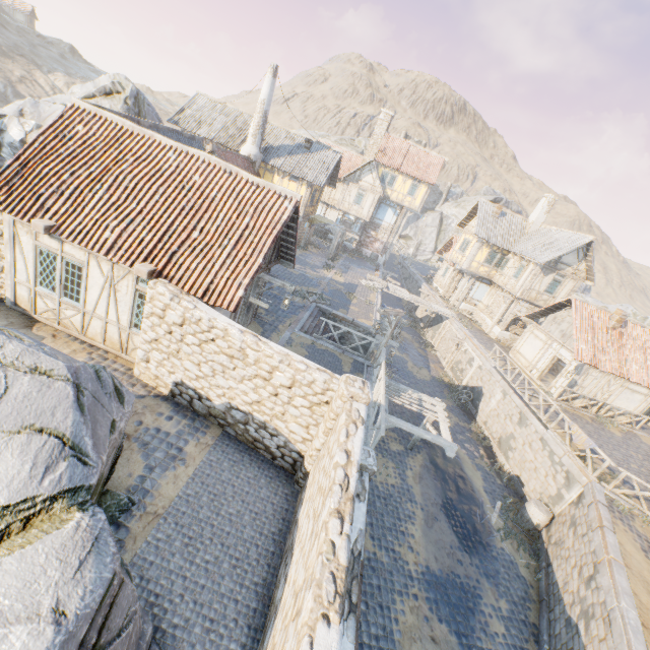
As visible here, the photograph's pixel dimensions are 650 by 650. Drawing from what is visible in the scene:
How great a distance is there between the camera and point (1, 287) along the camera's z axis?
32.4 ft

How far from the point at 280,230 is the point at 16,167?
7.59 m

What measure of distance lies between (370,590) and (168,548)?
22.8ft

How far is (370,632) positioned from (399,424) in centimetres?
610

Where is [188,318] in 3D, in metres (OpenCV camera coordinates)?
(-3.42, -0.17, 8.14)

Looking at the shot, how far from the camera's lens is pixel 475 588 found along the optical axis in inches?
441

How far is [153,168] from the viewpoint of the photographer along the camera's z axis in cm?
980

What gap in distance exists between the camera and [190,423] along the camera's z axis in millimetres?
8664

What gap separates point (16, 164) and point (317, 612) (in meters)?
12.9

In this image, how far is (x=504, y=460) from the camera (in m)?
18.1

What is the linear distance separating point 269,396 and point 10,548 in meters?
4.98

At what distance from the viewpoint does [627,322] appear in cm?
2119

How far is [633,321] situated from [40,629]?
29.4 meters

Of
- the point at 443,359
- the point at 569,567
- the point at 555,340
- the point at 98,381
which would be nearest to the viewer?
the point at 98,381

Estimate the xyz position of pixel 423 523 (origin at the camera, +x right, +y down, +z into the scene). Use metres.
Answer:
(3.84, 7.78, 12.73)

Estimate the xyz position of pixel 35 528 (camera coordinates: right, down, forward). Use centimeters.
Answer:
(-336, 236, 376)

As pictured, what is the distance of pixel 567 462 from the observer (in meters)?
14.7

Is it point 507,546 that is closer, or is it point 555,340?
point 507,546

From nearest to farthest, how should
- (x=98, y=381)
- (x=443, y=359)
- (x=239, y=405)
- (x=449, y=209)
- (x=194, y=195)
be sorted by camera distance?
(x=98, y=381) < (x=239, y=405) < (x=194, y=195) < (x=443, y=359) < (x=449, y=209)

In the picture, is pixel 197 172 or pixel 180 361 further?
pixel 197 172

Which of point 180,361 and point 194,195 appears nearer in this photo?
point 180,361

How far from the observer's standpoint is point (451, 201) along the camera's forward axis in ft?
232

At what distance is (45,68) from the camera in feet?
188
